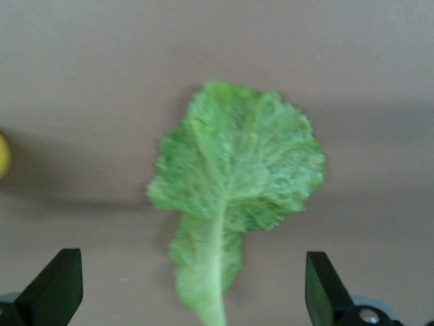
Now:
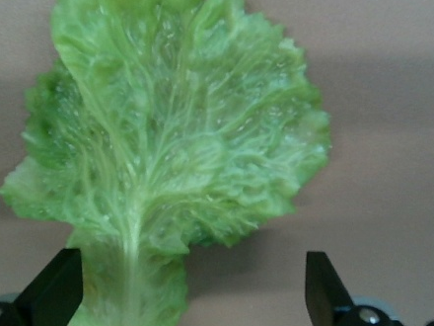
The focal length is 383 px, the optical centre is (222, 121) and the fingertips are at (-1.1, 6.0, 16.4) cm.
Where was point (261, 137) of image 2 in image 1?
[288, 168]
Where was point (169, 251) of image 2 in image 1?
[236, 230]
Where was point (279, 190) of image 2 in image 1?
[298, 196]
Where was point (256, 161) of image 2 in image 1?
[285, 180]
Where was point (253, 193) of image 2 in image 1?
[283, 197]
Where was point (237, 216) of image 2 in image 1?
[272, 213]
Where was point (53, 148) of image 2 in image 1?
[172, 171]
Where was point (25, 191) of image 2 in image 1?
[159, 194]
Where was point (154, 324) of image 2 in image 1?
[225, 273]
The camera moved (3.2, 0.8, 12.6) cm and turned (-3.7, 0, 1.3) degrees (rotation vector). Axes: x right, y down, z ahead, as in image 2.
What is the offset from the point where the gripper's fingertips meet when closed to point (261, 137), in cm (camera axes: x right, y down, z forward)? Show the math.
Same point in image 1: (288, 168)
Lens distortion: small
Corrected for the turn = (288, 168) rotated by (3.7, 0, -1.3) degrees = (288, 142)
Parallax in x = 288 − 261 = 27 px
Pixels from centre = 288 − 222 = 66 px
Depth = (focal length × move right − pixels from centre × move ahead) / parallax = (383 × 3.2 − 66 × 12.6) / 27 = (1225.6 − 831.6) / 27 = 394 / 27 = 14.6 cm
Right of the camera = (x − centre x) × depth / focal length = (261 − 222) × 14.6 / 383 = 1.5 cm
Down from the camera = (y − centre y) × depth / focal length = (137 − 121) × 14.6 / 383 = 0.6 cm
Offset = (right, down, depth) − fingertips = (1.5, 0.6, 14.6) − (-1.1, 6.0, 16.4) = (2.6, -5.4, -1.8) cm
Between the fingers? no
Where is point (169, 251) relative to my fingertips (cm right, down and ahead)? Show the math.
Same point in image 1: (236, 230)
Lens distortion: small
Corrected for the turn = (236, 230) rotated by (3.7, 0, -1.3) degrees = (238, 203)
Parallax in x = 238 − 169 = 69 px
Pixels from centre = 238 − 222 = 16 px
Depth = (focal length × move right − pixels from centre × move ahead) / parallax = (383 × 3.2 − 16 × 12.6) / 69 = (1225.6 − 201.6) / 69 = 1024 / 69 = 14.8 cm
Right of the camera = (x − centre x) × depth / focal length = (169 − 222) × 14.8 / 383 = -2.0 cm
Down from the camera = (y − centre y) × depth / focal length = (251 − 121) × 14.8 / 383 = 5.0 cm
Offset = (right, down, depth) − fingertips = (-2.0, 5.0, 14.8) − (-1.1, 6.0, 16.4) = (-0.9, -1.0, -1.6) cm
Between the fingers? maybe
